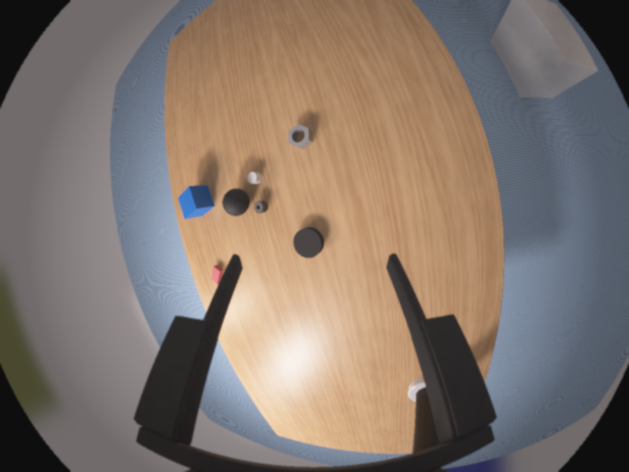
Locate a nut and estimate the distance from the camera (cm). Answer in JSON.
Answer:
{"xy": [295, 134], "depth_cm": 34.7}

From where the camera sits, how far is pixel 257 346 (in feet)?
1.68

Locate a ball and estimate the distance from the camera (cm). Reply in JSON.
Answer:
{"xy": [236, 202], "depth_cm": 37.4}

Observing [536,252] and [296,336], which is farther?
[536,252]

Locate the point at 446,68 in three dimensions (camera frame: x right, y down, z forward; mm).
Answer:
(229, -290, 231)

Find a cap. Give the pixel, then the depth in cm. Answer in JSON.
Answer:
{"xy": [309, 242], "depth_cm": 37.1}

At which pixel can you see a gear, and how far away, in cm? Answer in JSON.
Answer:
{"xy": [260, 206], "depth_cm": 39.1}

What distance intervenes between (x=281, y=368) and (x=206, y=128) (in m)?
0.66

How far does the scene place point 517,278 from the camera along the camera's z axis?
942 mm

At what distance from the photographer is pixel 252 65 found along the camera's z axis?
355mm

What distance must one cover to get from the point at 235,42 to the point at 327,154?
42.7 cm

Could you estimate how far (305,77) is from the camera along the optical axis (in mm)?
325

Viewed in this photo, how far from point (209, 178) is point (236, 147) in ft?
0.36

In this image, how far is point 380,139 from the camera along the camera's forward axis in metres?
0.31

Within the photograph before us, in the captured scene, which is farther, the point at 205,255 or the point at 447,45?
the point at 447,45

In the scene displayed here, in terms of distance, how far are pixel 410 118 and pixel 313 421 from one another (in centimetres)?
87.3

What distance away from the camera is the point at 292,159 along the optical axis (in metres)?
0.37

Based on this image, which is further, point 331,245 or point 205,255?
point 205,255

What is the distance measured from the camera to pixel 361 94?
300 mm

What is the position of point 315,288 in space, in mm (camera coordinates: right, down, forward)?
(3, 103, 405)

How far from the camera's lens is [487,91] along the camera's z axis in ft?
2.58

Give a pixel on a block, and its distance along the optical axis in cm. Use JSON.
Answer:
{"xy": [196, 202], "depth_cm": 41.3}
